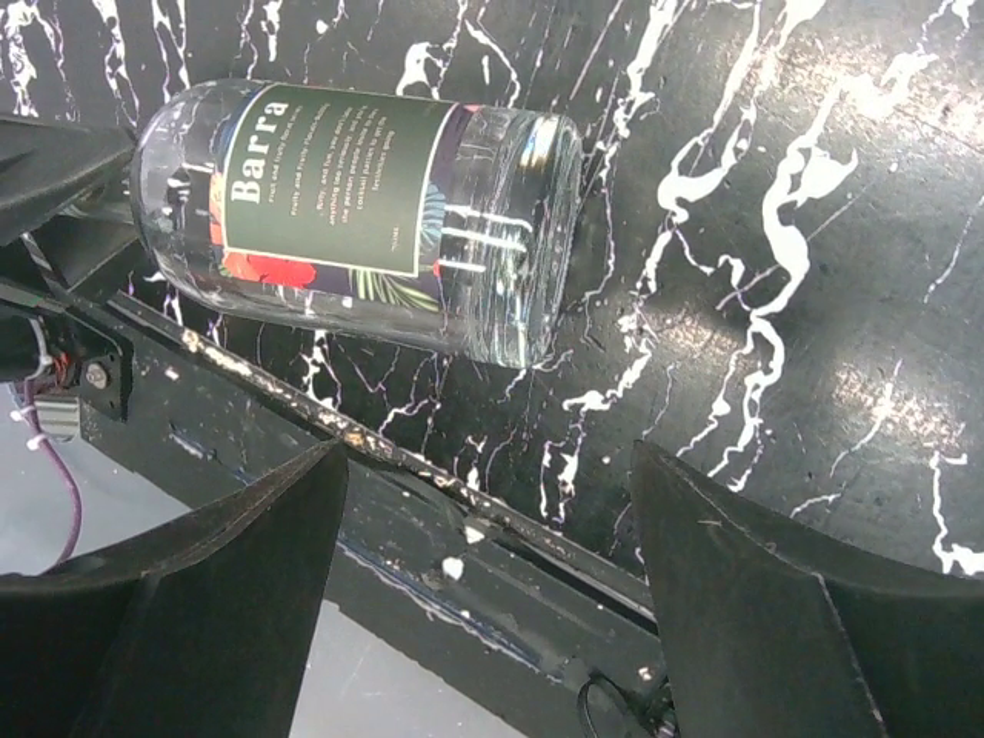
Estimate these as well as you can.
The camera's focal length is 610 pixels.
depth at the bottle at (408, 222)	0.19 m.
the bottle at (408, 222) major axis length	0.16 m.
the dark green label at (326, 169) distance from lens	0.19 m.
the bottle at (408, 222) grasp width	0.08 m.
